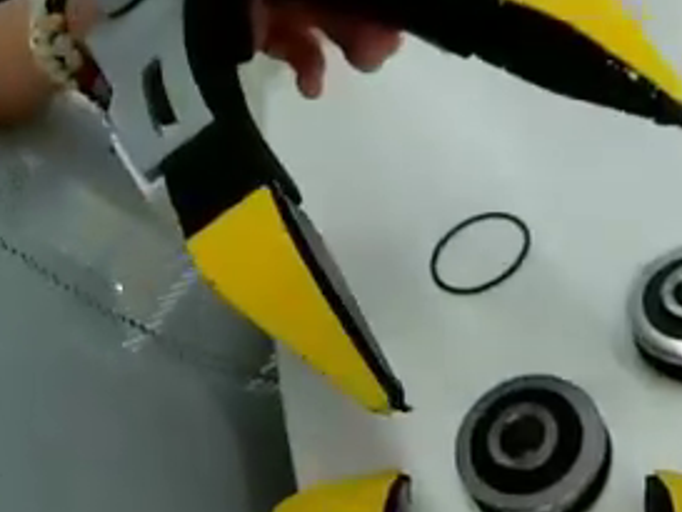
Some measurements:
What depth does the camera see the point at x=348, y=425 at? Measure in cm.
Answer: Approximately 18.8 cm.
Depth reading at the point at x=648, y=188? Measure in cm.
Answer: Approximately 18.1 cm.
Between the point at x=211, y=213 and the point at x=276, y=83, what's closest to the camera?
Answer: The point at x=211, y=213.
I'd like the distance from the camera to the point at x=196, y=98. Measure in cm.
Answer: Approximately 11.4 cm.
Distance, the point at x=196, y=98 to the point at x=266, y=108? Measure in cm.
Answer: Approximately 40.9 cm.
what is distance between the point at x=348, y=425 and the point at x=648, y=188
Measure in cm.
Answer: Approximately 14.8 cm.
